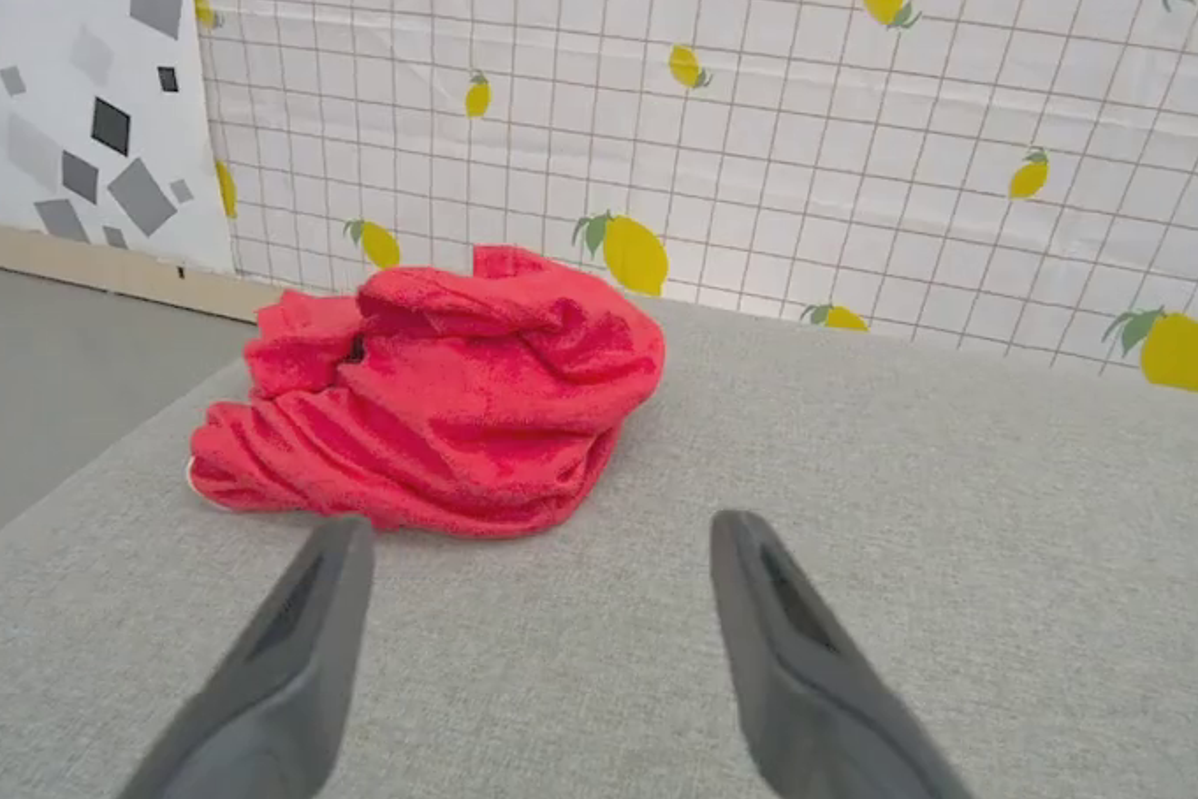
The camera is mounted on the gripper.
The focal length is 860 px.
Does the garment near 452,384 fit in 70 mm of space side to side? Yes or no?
No
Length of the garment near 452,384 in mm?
159
